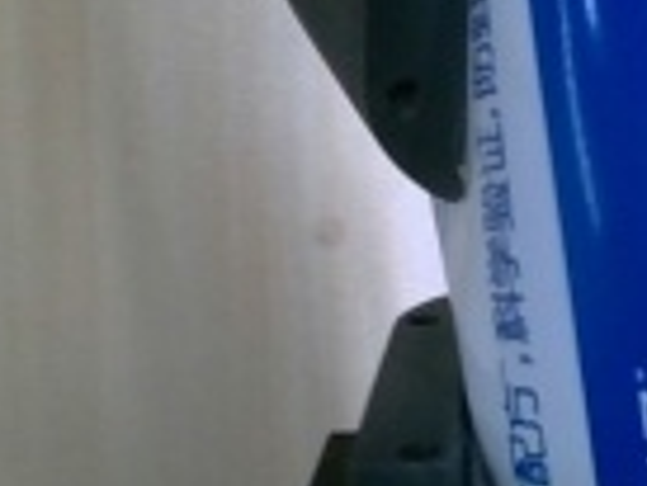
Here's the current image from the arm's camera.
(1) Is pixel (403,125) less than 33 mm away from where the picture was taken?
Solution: no
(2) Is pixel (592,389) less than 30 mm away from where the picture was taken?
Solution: no
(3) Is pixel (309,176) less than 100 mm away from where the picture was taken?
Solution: no
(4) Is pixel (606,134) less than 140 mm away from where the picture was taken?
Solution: yes
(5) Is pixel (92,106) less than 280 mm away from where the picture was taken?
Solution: yes
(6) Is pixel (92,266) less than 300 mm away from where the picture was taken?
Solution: yes
